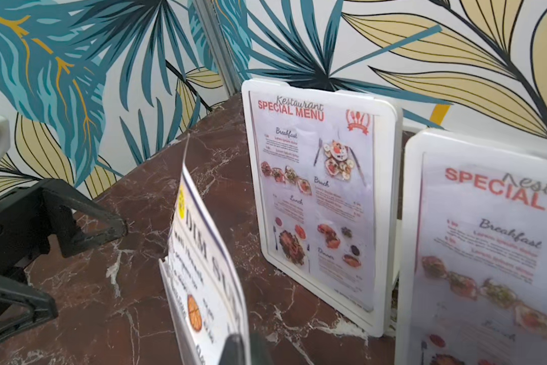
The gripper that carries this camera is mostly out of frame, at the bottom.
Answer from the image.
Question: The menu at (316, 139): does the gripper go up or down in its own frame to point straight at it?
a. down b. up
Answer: a. down

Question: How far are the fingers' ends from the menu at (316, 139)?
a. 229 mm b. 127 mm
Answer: a. 229 mm

